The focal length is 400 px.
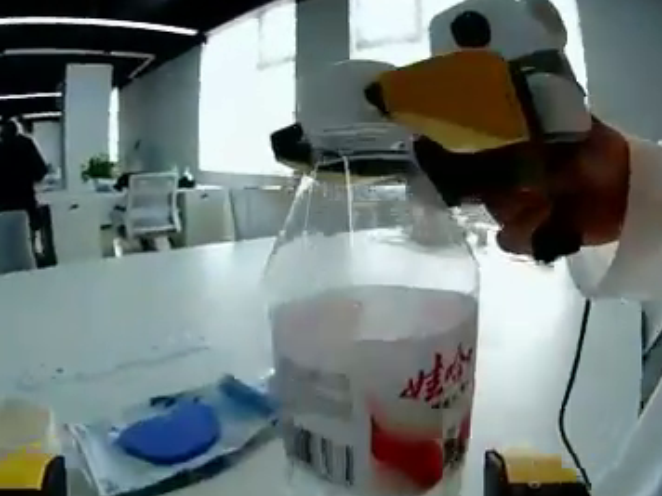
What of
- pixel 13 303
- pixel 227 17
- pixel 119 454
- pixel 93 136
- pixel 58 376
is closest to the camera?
pixel 119 454

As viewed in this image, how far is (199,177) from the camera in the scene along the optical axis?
177.35 inches

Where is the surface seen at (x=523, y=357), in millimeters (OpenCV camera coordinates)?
(332, 175, 592)

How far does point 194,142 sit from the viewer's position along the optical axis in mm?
4543

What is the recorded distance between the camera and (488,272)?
1162 millimetres

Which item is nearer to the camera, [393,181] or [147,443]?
[393,181]

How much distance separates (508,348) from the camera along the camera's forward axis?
628 mm

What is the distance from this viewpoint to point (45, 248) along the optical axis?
249.0 cm

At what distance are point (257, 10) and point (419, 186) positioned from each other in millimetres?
4312

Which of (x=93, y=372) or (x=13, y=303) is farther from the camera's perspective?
(x=13, y=303)

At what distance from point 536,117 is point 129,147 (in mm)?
6759

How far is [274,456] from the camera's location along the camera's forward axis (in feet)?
1.087

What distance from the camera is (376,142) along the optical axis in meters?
0.089

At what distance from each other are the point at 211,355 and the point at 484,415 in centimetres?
37.2

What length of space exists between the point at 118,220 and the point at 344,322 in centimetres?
355.0

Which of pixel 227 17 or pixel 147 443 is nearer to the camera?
pixel 147 443

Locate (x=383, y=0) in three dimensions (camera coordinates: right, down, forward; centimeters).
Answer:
(48.0, -194.7, 264.4)

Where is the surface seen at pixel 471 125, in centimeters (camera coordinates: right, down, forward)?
(3.4, -3.0, 8.7)

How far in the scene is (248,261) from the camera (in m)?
1.040

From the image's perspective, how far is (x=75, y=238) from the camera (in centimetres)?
263.6

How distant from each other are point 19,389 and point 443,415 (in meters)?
0.499

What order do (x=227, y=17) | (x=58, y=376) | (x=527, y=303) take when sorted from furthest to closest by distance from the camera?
(x=227, y=17) → (x=527, y=303) → (x=58, y=376)

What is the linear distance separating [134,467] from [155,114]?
580.8 cm
